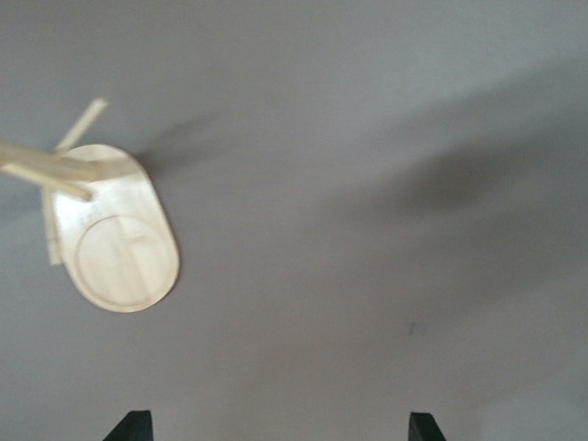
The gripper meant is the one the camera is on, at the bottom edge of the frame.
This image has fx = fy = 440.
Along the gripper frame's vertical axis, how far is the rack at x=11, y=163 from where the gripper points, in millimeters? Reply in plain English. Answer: In the gripper frame, the vertical correction needed to align with the rack at x=11, y=163 is 128 mm up.
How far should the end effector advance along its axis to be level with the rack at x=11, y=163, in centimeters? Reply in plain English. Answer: The gripper's remaining advance to be level with the rack at x=11, y=163 is 15.0 cm.
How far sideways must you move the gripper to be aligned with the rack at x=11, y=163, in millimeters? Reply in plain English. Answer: The arm's lateral step to align the jaws with the rack at x=11, y=163 is 198 mm to the left.
